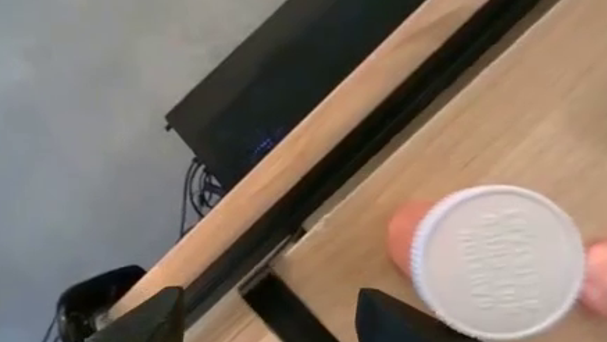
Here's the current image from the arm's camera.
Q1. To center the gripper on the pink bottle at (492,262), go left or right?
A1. right

